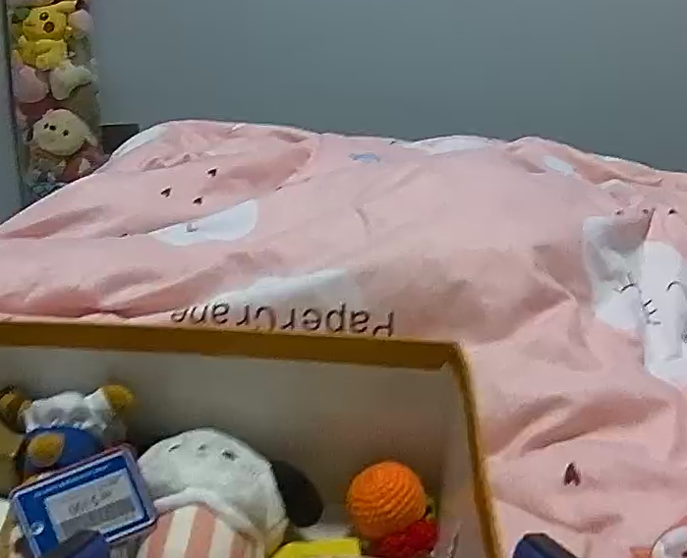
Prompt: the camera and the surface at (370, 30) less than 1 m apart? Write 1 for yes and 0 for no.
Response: 0

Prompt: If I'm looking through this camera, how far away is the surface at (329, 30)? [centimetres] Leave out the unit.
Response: 198.9

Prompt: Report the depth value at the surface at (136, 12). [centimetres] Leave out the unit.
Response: 203.6

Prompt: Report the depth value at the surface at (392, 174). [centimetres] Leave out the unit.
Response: 70.7

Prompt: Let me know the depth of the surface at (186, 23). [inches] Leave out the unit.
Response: 80.0

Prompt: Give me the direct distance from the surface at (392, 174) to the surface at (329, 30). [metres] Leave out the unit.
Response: 1.417

